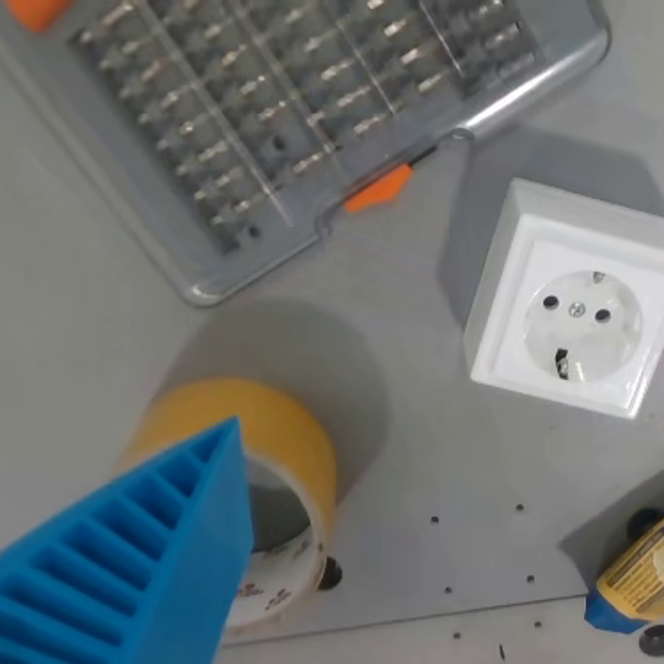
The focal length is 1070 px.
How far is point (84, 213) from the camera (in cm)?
38.6
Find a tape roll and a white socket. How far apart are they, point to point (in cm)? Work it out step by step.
Tape roll: at (290, 451), depth ≈ 39.1 cm
White socket: at (584, 276), depth ≈ 36.3 cm
Offset in the image plane ≈ 12.0 cm
Depth offset = 39.1 − 36.3 = 2.8 cm
Straight-line distance = √(offset in the image plane² + depth offset²) = √(12.0² + 2.8²) = 12.3 cm
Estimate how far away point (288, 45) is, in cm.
34.9
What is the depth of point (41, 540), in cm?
11.1
